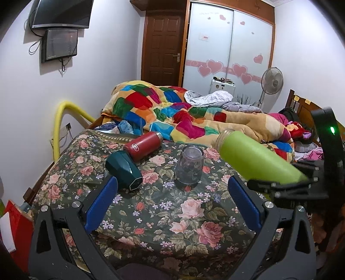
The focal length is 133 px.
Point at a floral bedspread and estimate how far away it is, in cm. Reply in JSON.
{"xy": [172, 215], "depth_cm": 26.0}
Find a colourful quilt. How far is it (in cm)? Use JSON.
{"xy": [183, 116], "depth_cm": 75.9}
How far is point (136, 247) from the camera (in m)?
0.197
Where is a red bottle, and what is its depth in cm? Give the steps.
Position in the image: (143, 145)
Edge pixels: (139, 136), (150, 153)
Apparent span = sqrt((150 - 139)^2 + (153 - 136)^2) = 20 px
True span: about 6.0 cm
Depth = focal length * true span / apparent span = 133 * 6.0 / 20 = 39.9 cm
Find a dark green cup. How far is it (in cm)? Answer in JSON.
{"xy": [125, 172], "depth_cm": 28.2}
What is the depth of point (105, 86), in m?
1.631
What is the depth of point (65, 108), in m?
0.961
